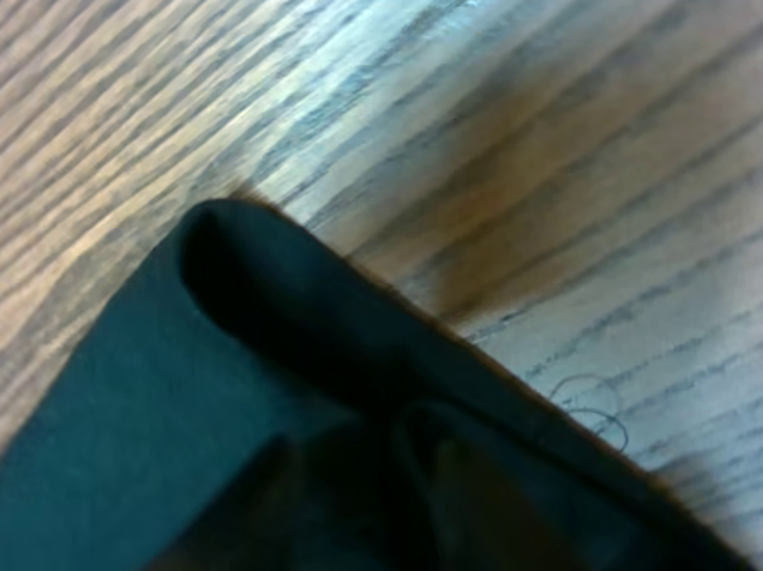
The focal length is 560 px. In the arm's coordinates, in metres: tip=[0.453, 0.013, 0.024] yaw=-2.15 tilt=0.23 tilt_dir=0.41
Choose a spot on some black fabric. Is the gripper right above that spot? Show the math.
Black fabric: pixel (359, 408)
Where the gripper would land: (388, 392)
Offset right in the image: about -0.006 m
Offset up in the image: about -0.005 m
Image right, in the arm's axes = (cos(yaw), sin(yaw)) = (cos(-2.15), sin(-2.15)) = (-0.547, -0.837)
Image up, in the arm's axes = (-sin(yaw), cos(yaw)) = (0.837, -0.547)
Move = offset right * image right + offset up * image up = -0.006 * (-0.547, -0.837) + (-0.005) * (0.837, -0.547) = (-0.001, 0.008) m
New position = tip + move = (0.453, 0.013) + (-0.001, 0.008) = (0.452, 0.021) m
Length of the move = sqrt((-0.001)^2 + 0.008^2) = 0.008 m
Lined up (within 0.02 m)? 0.008 < 0.02, so yes
